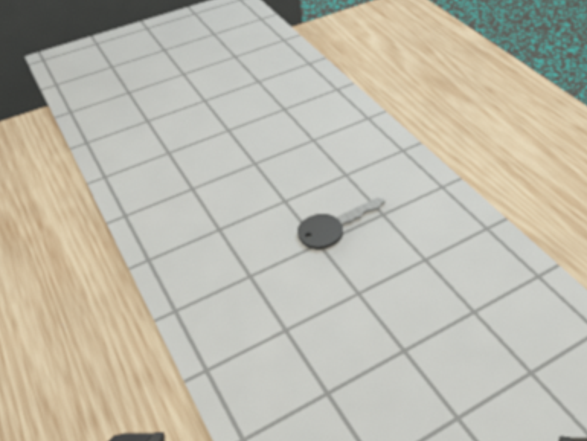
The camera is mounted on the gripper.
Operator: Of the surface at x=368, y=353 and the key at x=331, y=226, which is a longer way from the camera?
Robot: key at x=331, y=226
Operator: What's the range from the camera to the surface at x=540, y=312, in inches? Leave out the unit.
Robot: 11.8
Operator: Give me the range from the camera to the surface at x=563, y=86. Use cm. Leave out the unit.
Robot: 151.3
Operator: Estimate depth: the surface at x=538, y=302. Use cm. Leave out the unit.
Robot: 30.4
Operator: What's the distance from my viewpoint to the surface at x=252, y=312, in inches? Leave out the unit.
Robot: 12.8
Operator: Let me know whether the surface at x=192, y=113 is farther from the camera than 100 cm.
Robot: no
